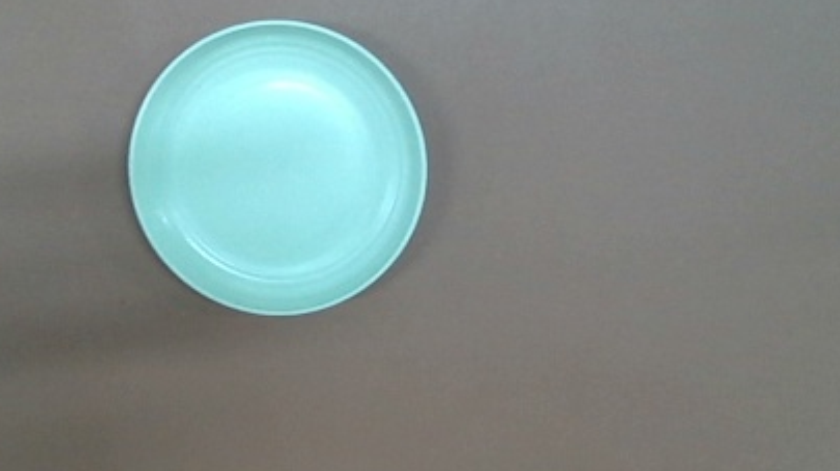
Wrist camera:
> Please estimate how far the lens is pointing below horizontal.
74°
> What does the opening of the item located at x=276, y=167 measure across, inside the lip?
18.3cm
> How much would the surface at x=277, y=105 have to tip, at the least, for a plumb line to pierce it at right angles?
0°
